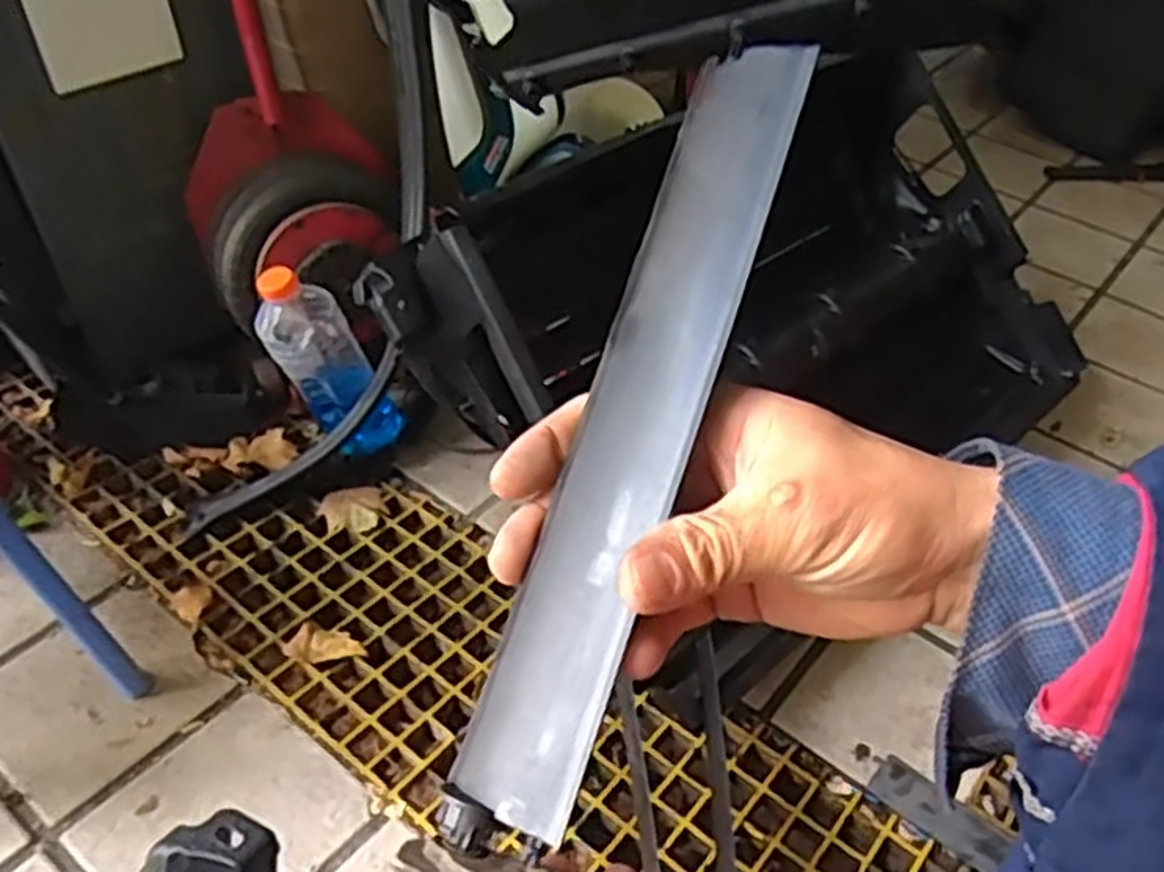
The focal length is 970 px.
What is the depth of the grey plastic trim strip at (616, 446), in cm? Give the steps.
Edges: (759, 47), (498, 826)
True span ≈ 27.9 cm
Span in the image = √((759 - 498)² + (826 - 47)²) = 822 px
Distance from the camera = focal length × true span / span in the image = 970 × 27.9 / 822 = 32.9 cm
